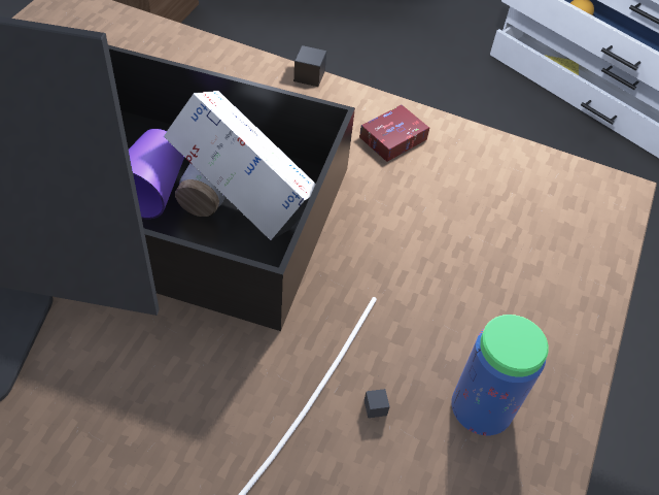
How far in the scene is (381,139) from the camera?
112.1 centimetres

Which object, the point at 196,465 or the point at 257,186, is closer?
the point at 196,465

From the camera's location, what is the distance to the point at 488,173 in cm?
113.0

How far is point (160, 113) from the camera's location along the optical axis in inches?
44.63

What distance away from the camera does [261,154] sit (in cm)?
95.4

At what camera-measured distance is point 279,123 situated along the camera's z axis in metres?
1.074

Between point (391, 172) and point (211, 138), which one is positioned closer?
point (211, 138)

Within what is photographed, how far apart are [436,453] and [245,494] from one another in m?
0.219

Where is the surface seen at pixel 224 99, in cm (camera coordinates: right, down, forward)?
(-14.2, -20.1, 101.0)

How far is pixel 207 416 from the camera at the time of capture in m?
0.856

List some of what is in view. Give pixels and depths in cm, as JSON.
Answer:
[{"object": "cube", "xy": [310, 66], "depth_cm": 119.8}, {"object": "box", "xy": [393, 132], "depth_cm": 113.3}, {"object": "jar", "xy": [499, 374], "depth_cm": 76.2}]

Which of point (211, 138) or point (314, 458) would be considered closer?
point (314, 458)

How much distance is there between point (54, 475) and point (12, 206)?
31.0 centimetres

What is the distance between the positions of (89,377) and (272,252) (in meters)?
0.286

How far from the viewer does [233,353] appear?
909 mm

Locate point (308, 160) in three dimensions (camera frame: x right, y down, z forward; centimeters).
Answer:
(-3.2, -13.0, 111.4)

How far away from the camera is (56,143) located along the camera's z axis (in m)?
0.599

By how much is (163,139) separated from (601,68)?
1.554m
